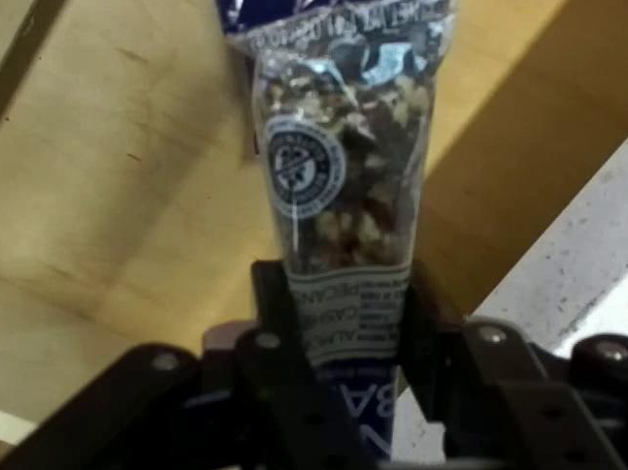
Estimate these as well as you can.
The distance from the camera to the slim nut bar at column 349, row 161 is 13 cm.
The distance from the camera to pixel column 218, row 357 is 13 cm.
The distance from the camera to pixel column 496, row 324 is 14 cm.
